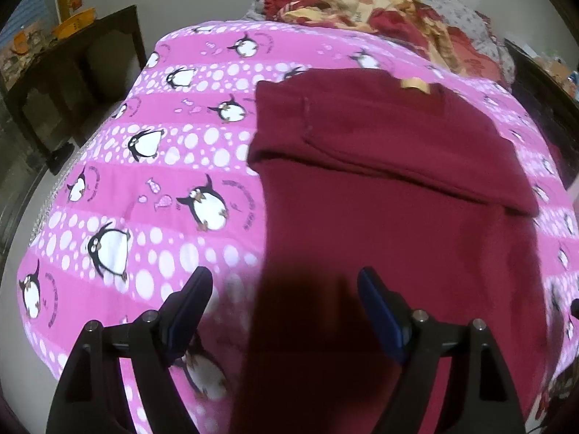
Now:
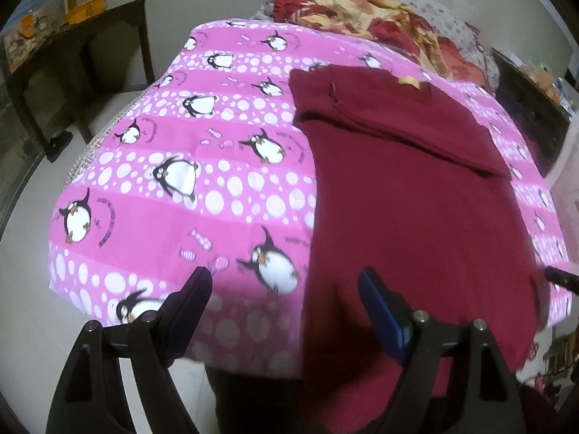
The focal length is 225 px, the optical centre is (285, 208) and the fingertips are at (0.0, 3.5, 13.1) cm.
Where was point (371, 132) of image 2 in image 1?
[354, 168]
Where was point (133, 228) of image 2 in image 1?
[72, 312]
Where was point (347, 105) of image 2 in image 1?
[324, 131]
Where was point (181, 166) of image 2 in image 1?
[113, 237]
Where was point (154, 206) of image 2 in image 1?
[87, 289]
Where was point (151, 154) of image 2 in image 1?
[89, 218]
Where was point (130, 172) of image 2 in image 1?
[70, 243]
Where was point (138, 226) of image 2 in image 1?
[76, 310]
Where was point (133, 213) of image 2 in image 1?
[71, 295]
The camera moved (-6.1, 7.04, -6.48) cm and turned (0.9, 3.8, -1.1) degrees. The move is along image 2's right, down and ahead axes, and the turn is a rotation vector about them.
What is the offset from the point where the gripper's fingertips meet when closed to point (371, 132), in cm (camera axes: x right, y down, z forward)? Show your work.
Same point in image 1: (354, 168)
Lens distortion: too large to triangulate
Estimated depth ≈ 27.5 cm
Right of the camera ≈ 11.6 cm
Down from the camera ≈ -10.3 cm
From the fingertips = (right, down, depth) - fingertips = (11.6, -10.3, 27.5) - (0.0, 3.5, 13.1) = (11.6, -13.8, 14.4) cm
Between the fingers? no
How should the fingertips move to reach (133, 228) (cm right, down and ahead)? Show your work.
Same point in image 1: (72, 312)
Lens distortion: too large to triangulate
Estimated depth ≈ 16.2 cm
Right of the camera ≈ -13.2 cm
Down from the camera ≈ 1.7 cm
From the fingertips = (right, down, depth) - fingertips = (-13.2, 1.7, 16.2) - (0.0, 3.5, 13.1) = (-13.2, -1.8, 3.1) cm
Between the fingers? no
